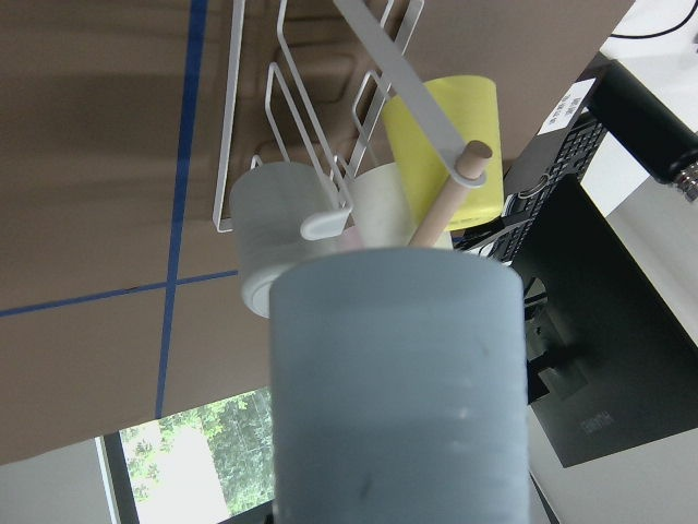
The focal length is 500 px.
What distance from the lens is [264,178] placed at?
0.32m

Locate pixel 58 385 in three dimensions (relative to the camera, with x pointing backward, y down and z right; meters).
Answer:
(-0.595, 0.149, -0.345)

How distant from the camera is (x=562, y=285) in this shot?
711mm

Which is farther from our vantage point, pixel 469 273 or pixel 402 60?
pixel 402 60

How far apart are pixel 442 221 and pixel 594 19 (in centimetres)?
32.8

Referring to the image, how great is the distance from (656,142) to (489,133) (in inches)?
18.60

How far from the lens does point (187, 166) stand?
1.314 feet

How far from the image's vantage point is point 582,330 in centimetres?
69.7

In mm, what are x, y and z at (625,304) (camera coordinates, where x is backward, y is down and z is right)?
(-600, 52, 328)

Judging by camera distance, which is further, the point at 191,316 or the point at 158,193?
the point at 191,316

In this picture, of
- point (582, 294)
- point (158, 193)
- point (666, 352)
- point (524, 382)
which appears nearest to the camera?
point (524, 382)

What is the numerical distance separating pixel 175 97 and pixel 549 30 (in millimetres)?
328

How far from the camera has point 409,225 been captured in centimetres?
34.9

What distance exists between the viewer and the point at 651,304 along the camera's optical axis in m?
0.56

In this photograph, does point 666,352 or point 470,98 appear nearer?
point 470,98

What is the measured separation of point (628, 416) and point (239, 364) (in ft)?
1.80

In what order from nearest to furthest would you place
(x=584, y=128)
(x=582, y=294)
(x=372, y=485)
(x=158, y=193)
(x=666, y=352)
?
1. (x=372, y=485)
2. (x=158, y=193)
3. (x=666, y=352)
4. (x=582, y=294)
5. (x=584, y=128)

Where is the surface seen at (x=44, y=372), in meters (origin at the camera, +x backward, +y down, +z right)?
(-0.558, 0.125, -0.340)

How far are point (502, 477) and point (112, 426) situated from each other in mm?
789

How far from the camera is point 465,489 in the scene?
0.11 metres

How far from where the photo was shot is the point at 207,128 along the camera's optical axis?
0.38m

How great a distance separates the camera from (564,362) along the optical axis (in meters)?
0.77

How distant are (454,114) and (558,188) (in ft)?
1.33
